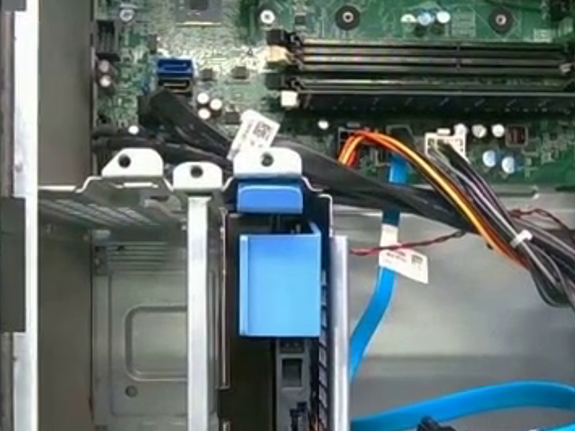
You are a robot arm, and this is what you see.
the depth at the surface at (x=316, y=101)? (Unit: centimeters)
28.9

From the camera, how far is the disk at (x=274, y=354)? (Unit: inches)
6.6

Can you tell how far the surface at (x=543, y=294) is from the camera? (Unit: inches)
10.2

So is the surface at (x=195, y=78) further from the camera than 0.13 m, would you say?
Yes

